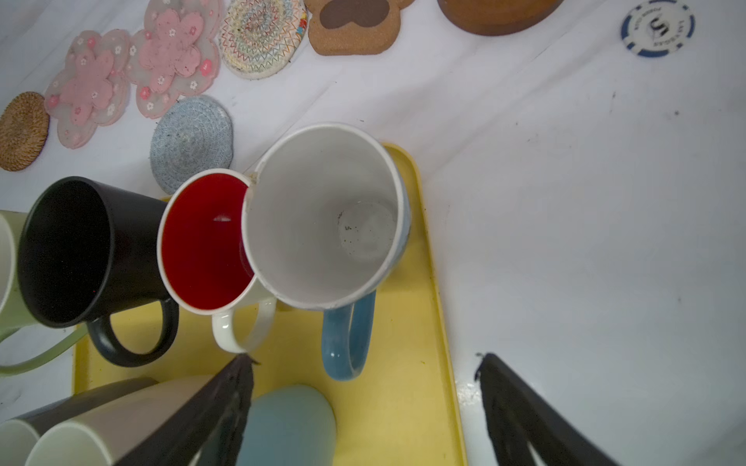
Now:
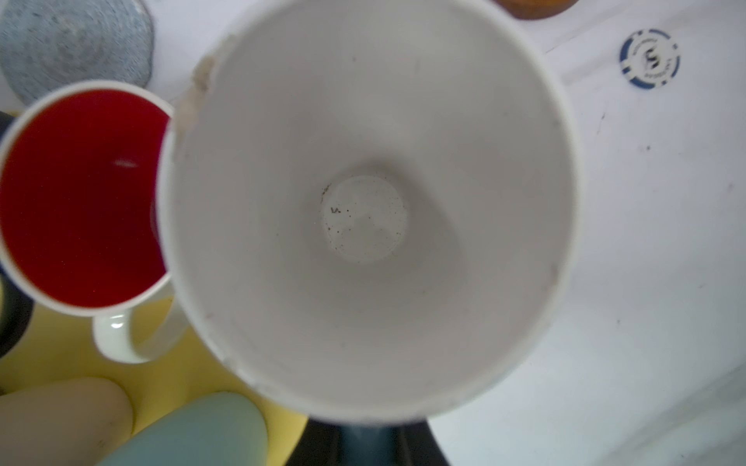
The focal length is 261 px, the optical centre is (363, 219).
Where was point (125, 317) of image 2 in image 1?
[229, 318]
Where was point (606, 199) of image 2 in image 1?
[634, 173]
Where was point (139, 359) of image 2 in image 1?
[240, 350]
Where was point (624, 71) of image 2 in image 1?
[628, 47]
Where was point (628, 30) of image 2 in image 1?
[625, 9]
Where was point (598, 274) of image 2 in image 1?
[641, 251]
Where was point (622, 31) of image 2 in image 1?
[618, 11]
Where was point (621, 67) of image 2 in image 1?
[624, 44]
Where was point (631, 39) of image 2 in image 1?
[629, 16]
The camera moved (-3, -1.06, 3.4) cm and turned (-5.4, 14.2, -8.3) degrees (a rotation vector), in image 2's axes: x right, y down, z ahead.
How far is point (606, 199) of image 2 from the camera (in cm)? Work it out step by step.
Same point in image 1: (634, 173)
Lens distortion: small
Without the rotation = (634, 173) rotated by (5.4, -14.2, 8.3) degrees = (532, 187)
Disparity in x = 532 - 606 = -74 px
Pixels from centre = 532 - 363 = 169 px
Depth = (focal length * move right - pixels from centre * move ahead) / disparity = (261 * (-3) - 169 * 3.4) / (-74) = (-783 - 574.6) / (-74) = -1357.6 / (-74) = 18.3 cm
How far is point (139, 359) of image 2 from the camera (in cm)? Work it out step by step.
Same point in image 1: (240, 350)
Lens distortion: small, but non-square pixels can throw off triangulation
Depth by eye ≈ 12.2 cm
